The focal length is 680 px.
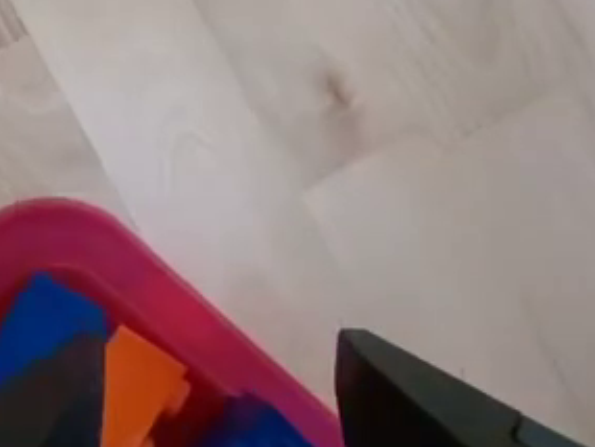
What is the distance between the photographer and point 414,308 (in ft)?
0.695

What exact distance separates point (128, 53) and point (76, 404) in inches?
5.20

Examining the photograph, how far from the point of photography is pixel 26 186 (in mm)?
174

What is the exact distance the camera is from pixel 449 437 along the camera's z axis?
0.246ft

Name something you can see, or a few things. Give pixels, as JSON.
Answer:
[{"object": "red tray", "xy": [7, 285]}]

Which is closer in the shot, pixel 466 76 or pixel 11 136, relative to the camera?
pixel 11 136

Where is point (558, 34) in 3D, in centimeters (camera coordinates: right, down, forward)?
(8.0, -6.0, 23.6)

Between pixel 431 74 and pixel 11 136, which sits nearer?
pixel 11 136

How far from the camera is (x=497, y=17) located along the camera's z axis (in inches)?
9.02

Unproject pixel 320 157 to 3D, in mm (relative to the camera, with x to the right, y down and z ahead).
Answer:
(6, -19, 205)

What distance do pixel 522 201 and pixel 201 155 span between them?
4.01 inches

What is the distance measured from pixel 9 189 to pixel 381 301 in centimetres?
11.2

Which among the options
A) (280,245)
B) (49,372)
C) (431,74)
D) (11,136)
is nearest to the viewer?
(49,372)

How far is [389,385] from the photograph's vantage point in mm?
88

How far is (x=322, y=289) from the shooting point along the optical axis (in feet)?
0.663

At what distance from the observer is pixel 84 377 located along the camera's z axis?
0.084 meters

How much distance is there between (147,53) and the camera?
0.190 metres

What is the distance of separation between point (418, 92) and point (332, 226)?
0.163ft
